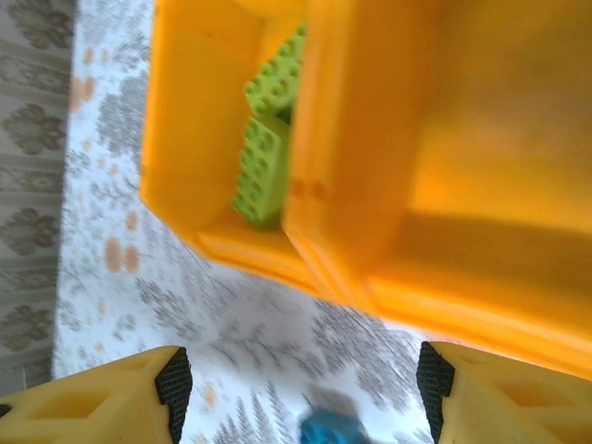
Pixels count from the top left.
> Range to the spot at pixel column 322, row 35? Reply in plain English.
The camera is separated from the spot at pixel column 322, row 35 by 132 millimeters.
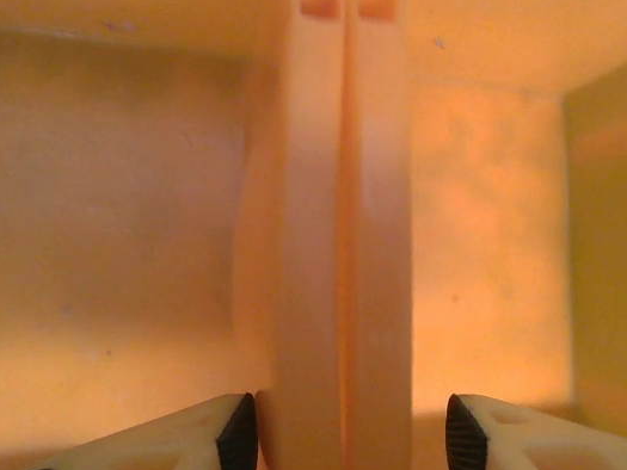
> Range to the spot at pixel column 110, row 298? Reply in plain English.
The camera is separated from the spot at pixel column 110, row 298 by 135 millimeters.
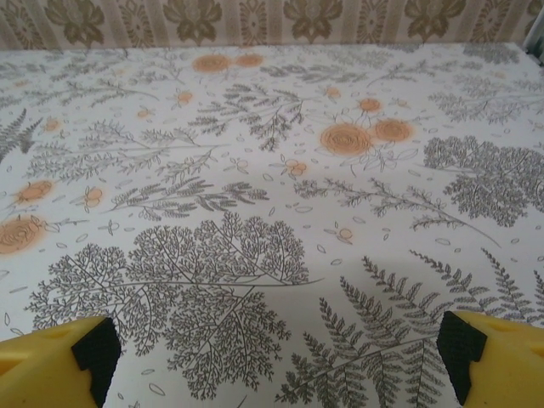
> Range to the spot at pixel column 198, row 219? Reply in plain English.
The camera is separated from the spot at pixel column 198, row 219 by 217 millimeters.
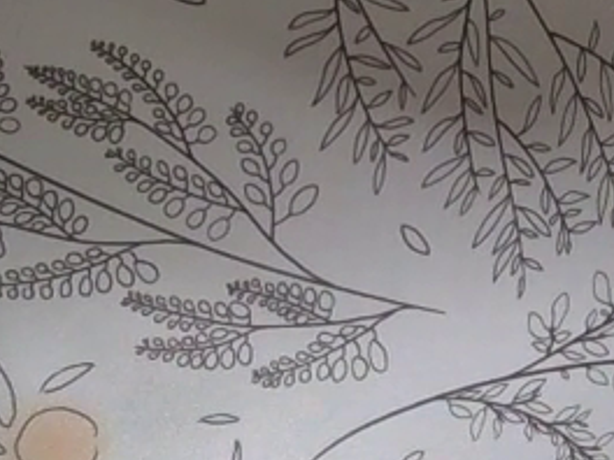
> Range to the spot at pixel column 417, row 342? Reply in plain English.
The camera is separated from the spot at pixel column 417, row 342 by 131 millimeters.
